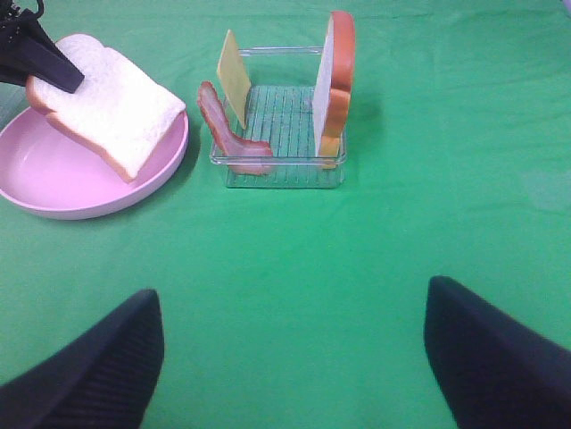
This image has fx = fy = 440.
fingertip-to-bacon strip at (x=233, y=145) lateral offset: 5 cm left.
required lateral move for the plate at (x=52, y=176): Left.
gripper advance to level with the plate at (x=52, y=176): 37 cm.
end effector to the bacon strip at (x=233, y=145) axial: 36 cm.
